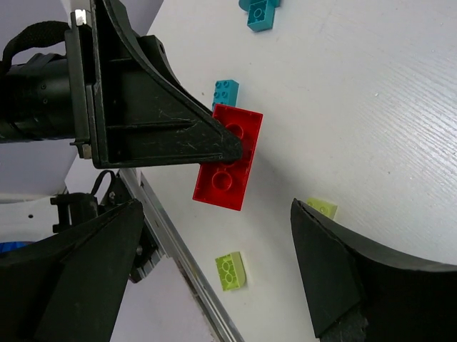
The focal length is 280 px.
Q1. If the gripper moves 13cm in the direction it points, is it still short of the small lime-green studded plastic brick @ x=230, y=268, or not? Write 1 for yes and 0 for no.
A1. 0

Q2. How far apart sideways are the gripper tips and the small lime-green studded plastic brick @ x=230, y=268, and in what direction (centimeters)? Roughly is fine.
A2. right 1cm

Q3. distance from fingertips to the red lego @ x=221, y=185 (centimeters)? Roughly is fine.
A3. ~3cm

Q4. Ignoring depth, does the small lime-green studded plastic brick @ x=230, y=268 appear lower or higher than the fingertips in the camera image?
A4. lower

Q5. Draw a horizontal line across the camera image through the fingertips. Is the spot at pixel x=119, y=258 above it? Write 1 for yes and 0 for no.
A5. 0

